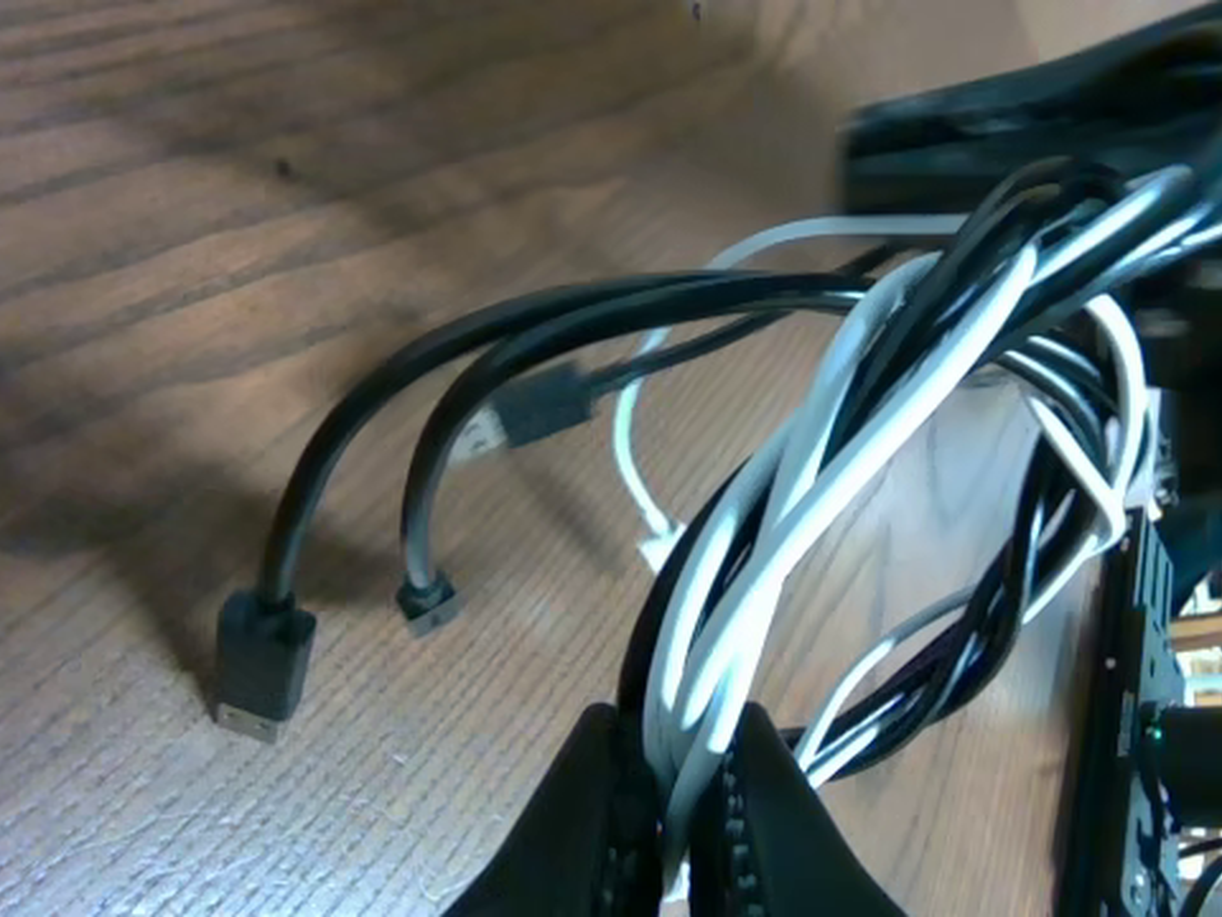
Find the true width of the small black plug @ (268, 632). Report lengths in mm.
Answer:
~16 mm.
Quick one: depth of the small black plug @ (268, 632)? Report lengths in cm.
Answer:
~15.6 cm.
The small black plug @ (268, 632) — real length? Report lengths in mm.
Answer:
~27 mm.
